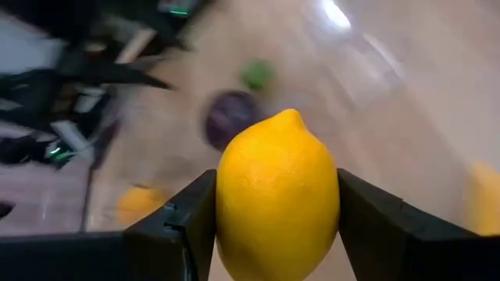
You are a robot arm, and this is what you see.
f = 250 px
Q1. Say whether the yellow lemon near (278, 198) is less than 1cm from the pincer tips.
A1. no

